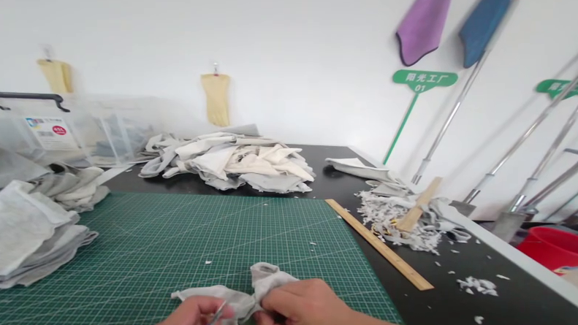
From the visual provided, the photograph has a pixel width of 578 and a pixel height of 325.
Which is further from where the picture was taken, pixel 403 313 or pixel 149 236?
pixel 149 236

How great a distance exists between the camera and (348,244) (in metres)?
0.423

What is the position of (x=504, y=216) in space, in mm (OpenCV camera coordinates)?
(1388, 478, 1519)

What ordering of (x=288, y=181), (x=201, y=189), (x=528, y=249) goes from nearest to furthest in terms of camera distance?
(x=288, y=181) → (x=201, y=189) → (x=528, y=249)

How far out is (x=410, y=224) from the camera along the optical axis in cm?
48.8

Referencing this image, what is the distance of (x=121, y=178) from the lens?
91.6cm

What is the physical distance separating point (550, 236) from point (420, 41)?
1.876 meters

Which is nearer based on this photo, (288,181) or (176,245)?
(176,245)

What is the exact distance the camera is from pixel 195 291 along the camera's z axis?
0.249 m

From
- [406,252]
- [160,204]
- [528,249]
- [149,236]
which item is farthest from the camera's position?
[528,249]

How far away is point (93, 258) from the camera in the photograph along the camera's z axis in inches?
12.43

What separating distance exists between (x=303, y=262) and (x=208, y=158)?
0.495 m

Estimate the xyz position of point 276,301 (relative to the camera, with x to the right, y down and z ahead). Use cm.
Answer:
(-1.1, 18.1, 19.0)

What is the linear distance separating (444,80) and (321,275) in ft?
4.662

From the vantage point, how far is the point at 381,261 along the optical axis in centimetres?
38.3

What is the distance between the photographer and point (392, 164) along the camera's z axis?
1.474 m

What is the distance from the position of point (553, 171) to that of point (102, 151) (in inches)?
106.07

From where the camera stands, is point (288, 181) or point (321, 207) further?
point (288, 181)

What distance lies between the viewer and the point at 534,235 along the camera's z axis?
1.583 metres

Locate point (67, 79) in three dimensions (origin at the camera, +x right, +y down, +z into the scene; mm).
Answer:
(-1087, -532, 1136)

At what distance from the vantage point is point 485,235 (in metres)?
0.536

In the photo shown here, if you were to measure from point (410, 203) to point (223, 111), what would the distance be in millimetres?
1026

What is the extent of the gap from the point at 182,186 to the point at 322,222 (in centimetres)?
50.0
